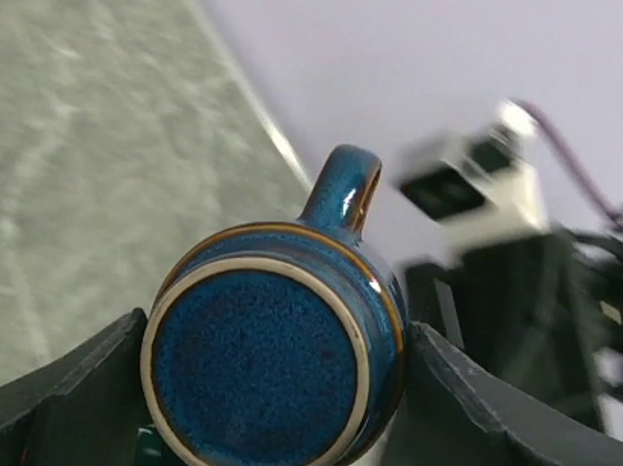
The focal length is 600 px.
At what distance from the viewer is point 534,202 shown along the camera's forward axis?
0.976 feet

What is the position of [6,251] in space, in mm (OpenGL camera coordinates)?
(-248, -15, -479)

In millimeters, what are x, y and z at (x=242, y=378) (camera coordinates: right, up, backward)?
(-14, -30, -121)

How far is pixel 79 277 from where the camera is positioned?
20.29 inches

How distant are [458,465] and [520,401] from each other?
1.5 centimetres

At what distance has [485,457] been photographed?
8.2 centimetres

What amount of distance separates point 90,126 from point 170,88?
12.6 cm

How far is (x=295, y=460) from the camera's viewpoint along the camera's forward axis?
120 millimetres

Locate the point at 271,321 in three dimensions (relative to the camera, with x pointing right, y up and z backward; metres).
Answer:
(-0.008, -0.018, -0.120)

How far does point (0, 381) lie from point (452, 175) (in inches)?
14.31

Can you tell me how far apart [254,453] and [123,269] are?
0.457 metres

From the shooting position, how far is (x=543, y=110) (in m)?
0.666

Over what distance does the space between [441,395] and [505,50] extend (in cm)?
62.5

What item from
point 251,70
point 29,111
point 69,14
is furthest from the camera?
point 251,70

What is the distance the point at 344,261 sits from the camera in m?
0.130

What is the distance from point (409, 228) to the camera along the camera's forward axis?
0.808 meters

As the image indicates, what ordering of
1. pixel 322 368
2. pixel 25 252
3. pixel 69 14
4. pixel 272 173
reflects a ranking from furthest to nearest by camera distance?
pixel 272 173
pixel 69 14
pixel 25 252
pixel 322 368

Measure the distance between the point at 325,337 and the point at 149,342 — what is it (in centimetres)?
3.7

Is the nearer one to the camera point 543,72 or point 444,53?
point 543,72

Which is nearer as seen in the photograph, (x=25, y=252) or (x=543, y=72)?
(x=25, y=252)

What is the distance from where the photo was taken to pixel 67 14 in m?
0.616

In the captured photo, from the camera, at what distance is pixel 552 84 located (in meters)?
0.649

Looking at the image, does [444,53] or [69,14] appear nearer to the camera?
[69,14]
